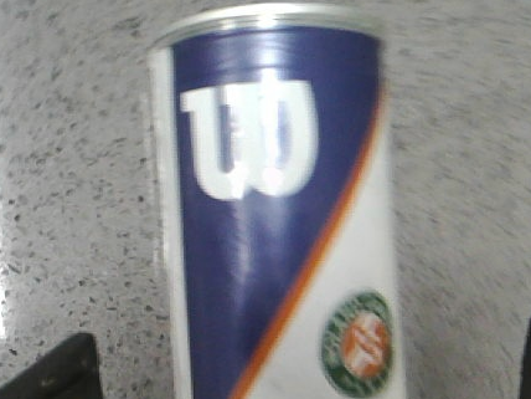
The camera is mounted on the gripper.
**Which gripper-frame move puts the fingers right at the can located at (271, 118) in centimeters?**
Left by 1.1cm / up by 3.6cm / forward by 5.6cm

